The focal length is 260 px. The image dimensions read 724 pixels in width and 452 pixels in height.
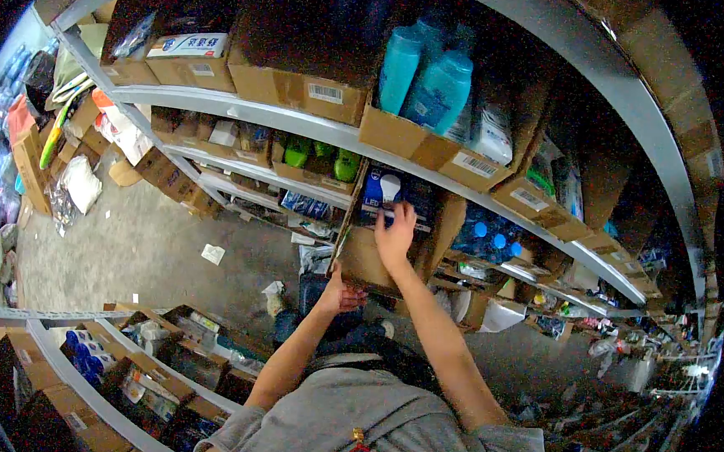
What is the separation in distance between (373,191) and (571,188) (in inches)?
16.33

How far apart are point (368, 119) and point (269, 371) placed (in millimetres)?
387

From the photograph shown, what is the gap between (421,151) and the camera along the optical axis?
0.322m

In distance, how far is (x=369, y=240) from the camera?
544 mm

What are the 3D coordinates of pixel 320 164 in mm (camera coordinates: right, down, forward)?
(-101, -152, 615)

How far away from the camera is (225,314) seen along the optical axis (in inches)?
46.33

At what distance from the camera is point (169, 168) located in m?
0.808

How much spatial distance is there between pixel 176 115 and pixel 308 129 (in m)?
0.496

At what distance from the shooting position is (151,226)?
1.244m

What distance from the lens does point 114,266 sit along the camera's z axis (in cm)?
112.2

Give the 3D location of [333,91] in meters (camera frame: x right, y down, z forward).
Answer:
(-0.033, -0.172, 0.292)

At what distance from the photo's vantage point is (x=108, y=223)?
1136 millimetres

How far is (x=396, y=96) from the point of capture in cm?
26.3

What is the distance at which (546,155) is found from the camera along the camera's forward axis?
348 mm

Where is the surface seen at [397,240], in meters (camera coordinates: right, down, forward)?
(0.063, 0.025, 0.455)

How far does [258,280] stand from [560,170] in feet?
4.490
